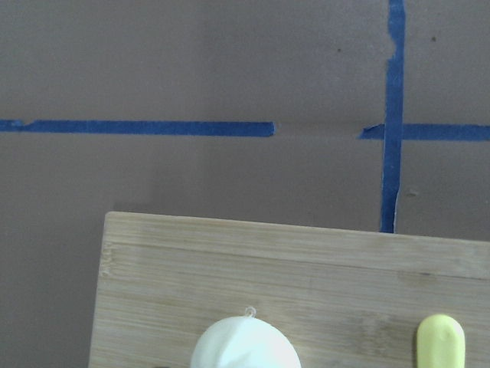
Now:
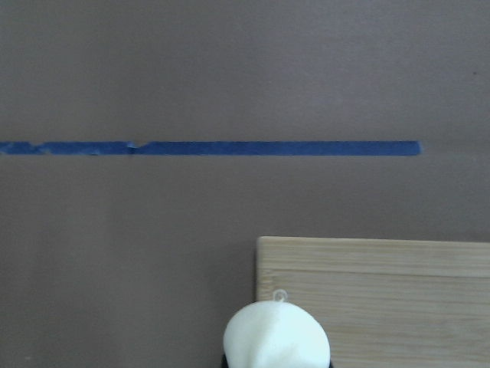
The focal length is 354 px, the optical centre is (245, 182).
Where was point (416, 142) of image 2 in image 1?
[271, 123]
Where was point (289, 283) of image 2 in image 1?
[125, 255]
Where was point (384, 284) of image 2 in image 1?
[208, 262]
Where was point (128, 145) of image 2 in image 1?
[18, 122]
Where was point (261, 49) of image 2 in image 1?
[136, 30]
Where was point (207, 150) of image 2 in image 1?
[81, 128]
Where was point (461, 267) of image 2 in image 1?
[281, 250]
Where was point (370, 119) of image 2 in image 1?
[228, 100]
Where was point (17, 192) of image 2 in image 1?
out of view
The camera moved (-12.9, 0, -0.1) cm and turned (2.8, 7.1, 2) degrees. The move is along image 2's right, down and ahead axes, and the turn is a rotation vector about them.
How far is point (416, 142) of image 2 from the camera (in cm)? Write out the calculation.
Same point in image 1: (271, 123)
Lens distortion: small
With the camera's turn undone = (271, 123) rotated by (-2.8, -7.1, -2) degrees = (225, 141)
Shift in x = 225 - 416 = -191 px
Pixels from centre = 225 - 245 = -20 px
Depth = (focal length · move right - pixels from centre · move ahead) / shift = (354 · (-12.9) - (-20) · (-0.1)) / (-191) = (-4566.6 - 2) / (-191) = -4568.6 / (-191) = 23.9 cm
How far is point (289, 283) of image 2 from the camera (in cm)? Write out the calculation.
Same point in image 1: (125, 255)
Lens distortion: small
With the camera's turn undone = (125, 255) rotated by (-2.8, -7.1, -2) degrees = (75, 283)
Shift in x = 75 - 289 = -214 px
Pixels from centre = 75 - 245 = -170 px
Depth = (focal length · move right - pixels from centre · move ahead) / shift = (354 · (-12.9) - (-170) · (-0.1)) / (-214) = (-4566.6 - 17) / (-214) = -4583.6 / (-214) = 21.4 cm
